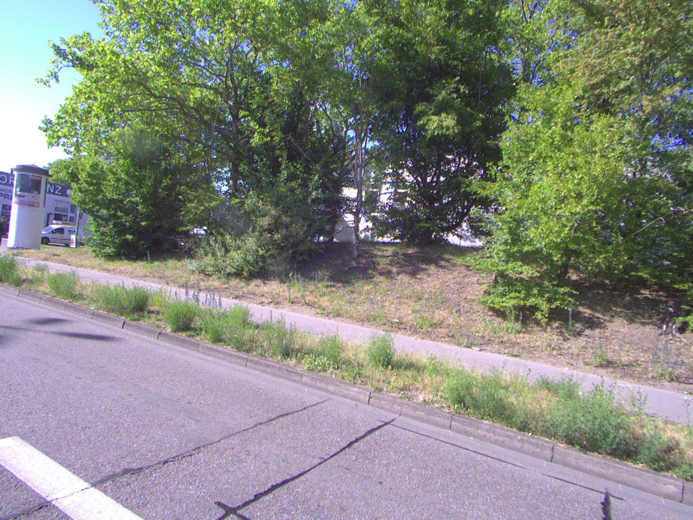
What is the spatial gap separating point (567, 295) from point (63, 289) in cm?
1096

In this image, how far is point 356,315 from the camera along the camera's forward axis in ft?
34.5

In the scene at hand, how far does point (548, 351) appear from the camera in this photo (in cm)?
861

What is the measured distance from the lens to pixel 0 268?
10.3 meters

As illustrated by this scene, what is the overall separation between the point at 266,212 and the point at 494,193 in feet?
22.7

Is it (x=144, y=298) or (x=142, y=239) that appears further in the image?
(x=142, y=239)

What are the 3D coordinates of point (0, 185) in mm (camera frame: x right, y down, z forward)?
(-38435, -8002, 46019)

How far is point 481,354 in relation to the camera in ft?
27.4

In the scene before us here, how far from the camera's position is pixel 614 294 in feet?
35.1

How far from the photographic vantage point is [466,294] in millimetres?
11356

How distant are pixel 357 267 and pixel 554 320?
235 inches

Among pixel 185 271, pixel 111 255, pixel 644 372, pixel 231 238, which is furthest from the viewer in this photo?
pixel 111 255

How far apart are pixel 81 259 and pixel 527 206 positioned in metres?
16.8

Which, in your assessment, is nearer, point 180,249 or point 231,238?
point 231,238

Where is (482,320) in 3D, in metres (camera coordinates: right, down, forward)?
(3.18, 1.38, 10.12)

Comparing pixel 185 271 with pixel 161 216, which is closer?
pixel 185 271

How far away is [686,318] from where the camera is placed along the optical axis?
896 centimetres

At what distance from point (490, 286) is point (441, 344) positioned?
2.84 metres

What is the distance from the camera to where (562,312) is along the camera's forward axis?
10.2 m

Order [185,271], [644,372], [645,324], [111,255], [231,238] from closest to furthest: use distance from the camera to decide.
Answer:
1. [644,372]
2. [645,324]
3. [231,238]
4. [185,271]
5. [111,255]

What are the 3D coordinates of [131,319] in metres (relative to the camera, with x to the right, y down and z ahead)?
(-4.01, 1.07, 7.78)

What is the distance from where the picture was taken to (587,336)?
9.24 m

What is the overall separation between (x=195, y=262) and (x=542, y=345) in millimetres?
11373
